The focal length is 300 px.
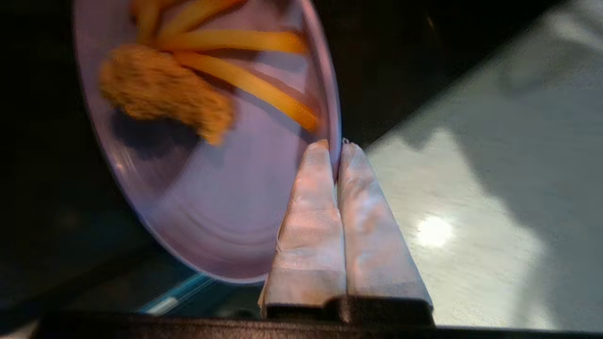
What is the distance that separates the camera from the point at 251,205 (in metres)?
0.184

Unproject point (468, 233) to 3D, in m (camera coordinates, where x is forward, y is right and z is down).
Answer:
(0.196, 0.108, 0.041)

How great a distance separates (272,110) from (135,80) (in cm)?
7.2

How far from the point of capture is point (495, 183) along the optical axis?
7.04 inches

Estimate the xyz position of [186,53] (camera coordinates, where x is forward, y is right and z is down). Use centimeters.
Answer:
(16.4, -6.3, -6.3)

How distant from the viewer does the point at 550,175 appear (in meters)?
0.162

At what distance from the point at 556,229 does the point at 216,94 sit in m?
0.201

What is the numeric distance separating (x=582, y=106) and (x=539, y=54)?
33mm

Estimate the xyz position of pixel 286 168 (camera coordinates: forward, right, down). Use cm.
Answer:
(16.6, -0.9, -0.2)

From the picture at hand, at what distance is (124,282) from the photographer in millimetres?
291

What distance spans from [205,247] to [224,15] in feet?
0.457

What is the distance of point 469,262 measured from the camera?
0.659ft

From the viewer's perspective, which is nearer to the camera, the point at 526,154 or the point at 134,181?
the point at 526,154

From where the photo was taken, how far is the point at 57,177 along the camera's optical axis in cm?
26.9

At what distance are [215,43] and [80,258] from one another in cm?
24.6

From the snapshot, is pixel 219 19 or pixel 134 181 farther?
pixel 134 181

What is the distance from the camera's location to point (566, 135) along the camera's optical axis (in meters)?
0.153

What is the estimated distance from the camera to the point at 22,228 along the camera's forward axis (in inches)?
10.12

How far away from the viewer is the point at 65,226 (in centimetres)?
27.4

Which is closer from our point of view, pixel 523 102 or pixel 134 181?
pixel 523 102

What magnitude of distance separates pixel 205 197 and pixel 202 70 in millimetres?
82
